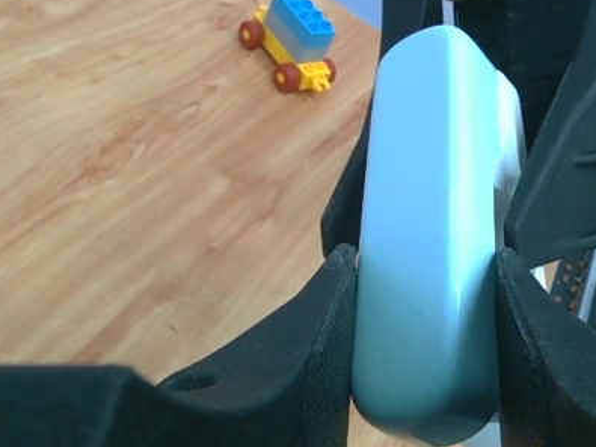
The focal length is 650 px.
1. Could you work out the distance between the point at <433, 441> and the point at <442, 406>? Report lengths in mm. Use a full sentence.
The distance of the point at <433, 441> from the point at <442, 406> is about 11 millimeters.
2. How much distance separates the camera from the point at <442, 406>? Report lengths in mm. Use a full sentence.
Along the camera's viewing axis, the point at <442, 406> is 123 millimeters out.
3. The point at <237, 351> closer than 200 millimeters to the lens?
Yes
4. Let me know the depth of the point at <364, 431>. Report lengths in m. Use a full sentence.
Seen from the camera, the point at <364, 431> lies at a depth of 0.452 meters.
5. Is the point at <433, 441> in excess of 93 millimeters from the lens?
Yes
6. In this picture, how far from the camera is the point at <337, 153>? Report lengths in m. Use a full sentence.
From where the picture was taken, the point at <337, 153> is about 0.622 meters away.
